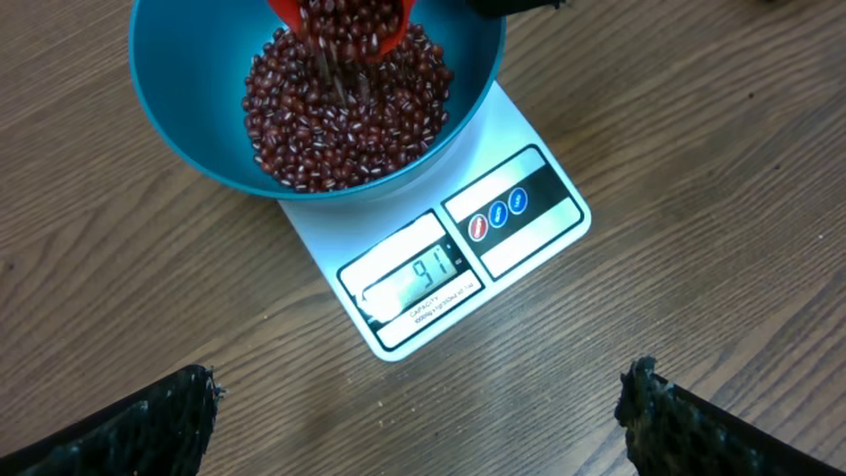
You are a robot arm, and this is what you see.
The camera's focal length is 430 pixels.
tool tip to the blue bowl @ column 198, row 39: 21.9 cm
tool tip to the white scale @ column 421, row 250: 15.7 cm
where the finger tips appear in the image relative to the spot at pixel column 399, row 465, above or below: above
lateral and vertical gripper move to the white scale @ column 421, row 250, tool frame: left: 0.2 cm / down: 4.4 cm
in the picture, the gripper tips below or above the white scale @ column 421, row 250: below
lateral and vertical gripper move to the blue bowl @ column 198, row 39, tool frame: left: 11.7 cm / up: 6.8 cm
